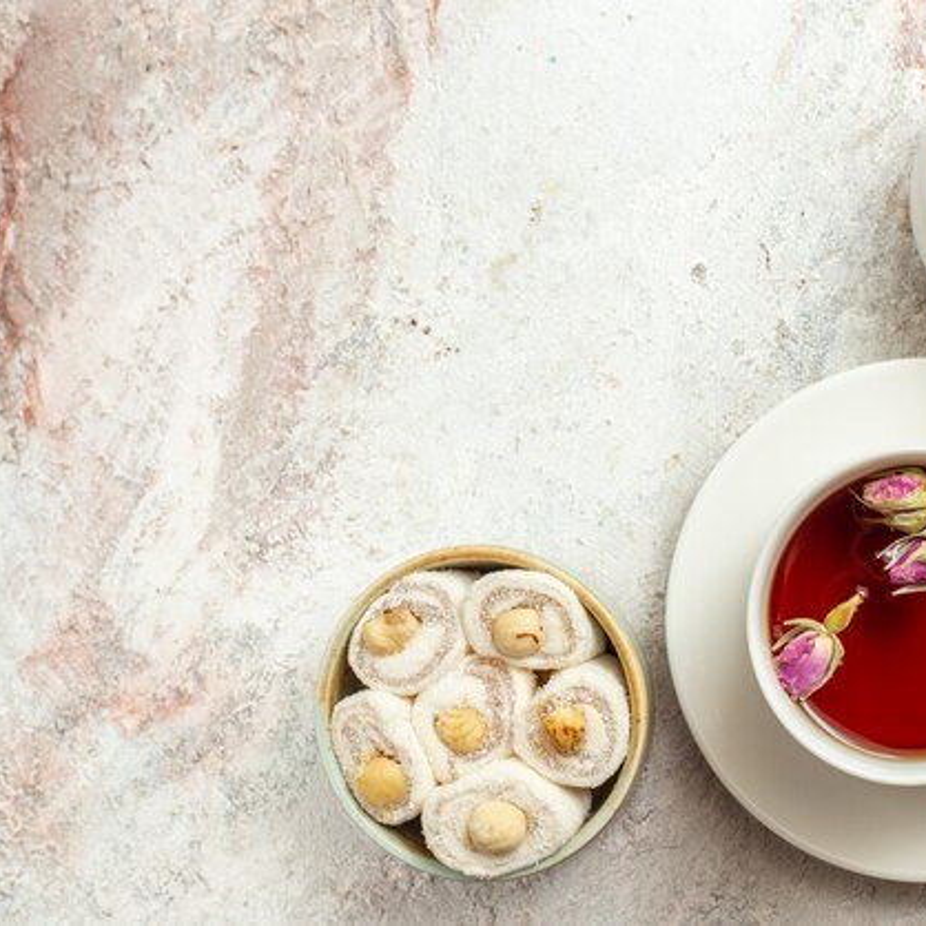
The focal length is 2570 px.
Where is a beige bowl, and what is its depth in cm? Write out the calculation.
Position in the image: (348, 683)
Edge pixels: (322, 701), (650, 710)
Size in pixels = sqrt((650 - 322)^2 + (710 - 701)^2) = 328 px
Physical size ≈ 9.5 cm
Depth = focal length * physical size / size in pixels = 2570 * 9.5 / 328 = 74.4 cm
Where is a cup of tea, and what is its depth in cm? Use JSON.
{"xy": [916, 621], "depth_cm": 72.0}
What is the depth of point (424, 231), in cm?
80.4
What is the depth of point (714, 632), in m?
0.75
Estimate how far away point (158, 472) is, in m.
0.81
